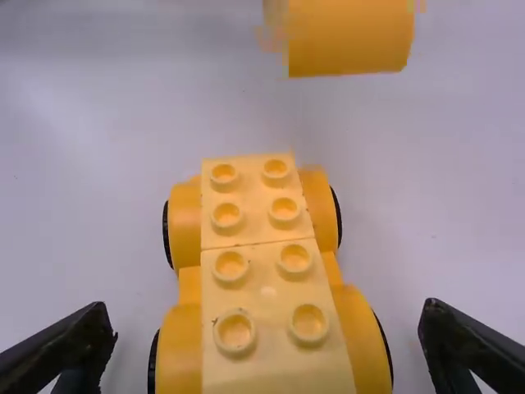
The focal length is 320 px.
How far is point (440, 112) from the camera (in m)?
0.19
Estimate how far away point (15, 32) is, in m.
0.27
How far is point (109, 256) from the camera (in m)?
0.13
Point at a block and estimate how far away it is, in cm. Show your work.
Pixel: (252, 197)
Endpoints: (202, 205), (303, 193)
Apparent size = √((303 - 202)² + (205 - 193)²) = 102 px
Physical size ≈ 2.9 cm
Distance from the camera = focal length × physical size / apparent size = 320 × 2.9 / 102 = 9.1 cm
